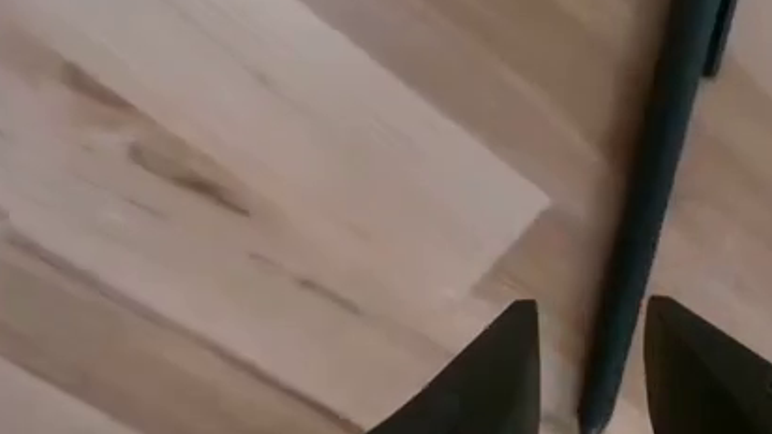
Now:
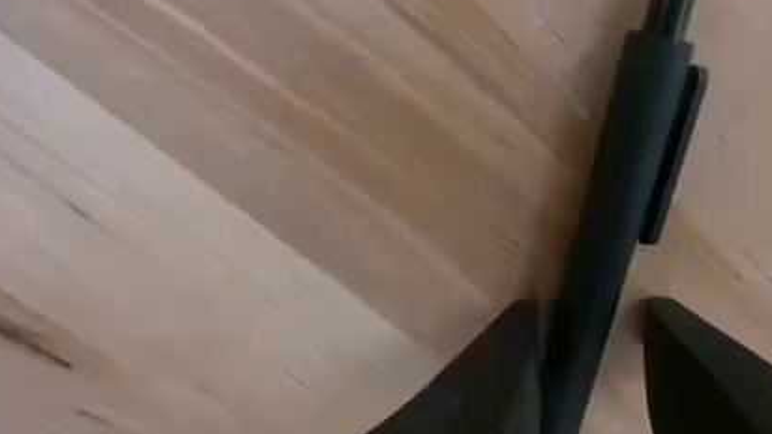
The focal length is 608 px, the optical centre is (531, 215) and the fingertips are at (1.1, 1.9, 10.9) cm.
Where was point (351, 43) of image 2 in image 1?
out of view
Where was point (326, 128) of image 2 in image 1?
out of view
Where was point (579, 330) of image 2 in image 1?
[653, 170]
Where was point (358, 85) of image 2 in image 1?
out of view
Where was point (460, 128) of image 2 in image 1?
out of view
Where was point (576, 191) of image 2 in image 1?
[652, 44]
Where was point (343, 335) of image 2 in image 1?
[467, 172]
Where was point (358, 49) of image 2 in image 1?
out of view
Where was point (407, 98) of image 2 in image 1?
out of view
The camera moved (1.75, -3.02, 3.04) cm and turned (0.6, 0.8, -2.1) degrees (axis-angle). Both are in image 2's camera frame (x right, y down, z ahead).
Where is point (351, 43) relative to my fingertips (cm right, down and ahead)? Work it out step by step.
Match in image 1: out of view, so can't triangulate
Depth ≈ 9.1 cm
Right of the camera = (x - centre x) · depth / focal length = (351 - 531) · 9.1 / 608 = -2.7 cm
Down from the camera = (y - centre y) · depth / focal length = (43 - 215) · 9.1 / 608 = -2.6 cm
From the fingertips = (right, down, depth) - fingertips = (-2.7, -2.6, 9.1) - (1.1, 1.9, 10.9) = (-3.8, -4.5, -1.8) cm
Would closing now pinch that exact spot? no
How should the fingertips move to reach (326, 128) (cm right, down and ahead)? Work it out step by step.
Match in image 1: out of view, so can't triangulate
Depth ≈ 9.6 cm
Right of the camera = (x - centre x) · depth / focal length = (326 - 531) · 9.6 / 608 = -3.2 cm
Down from the camera = (y - centre y) · depth / focal length = (128 - 215) · 9.6 / 608 = -1.4 cm
From the fingertips = (right, down, depth) - fingertips = (-3.2, -1.4, 9.6) - (1.1, 1.9, 10.9) = (-4.3, -3.3, -1.3) cm
Would closing now pinch that exact spot? no
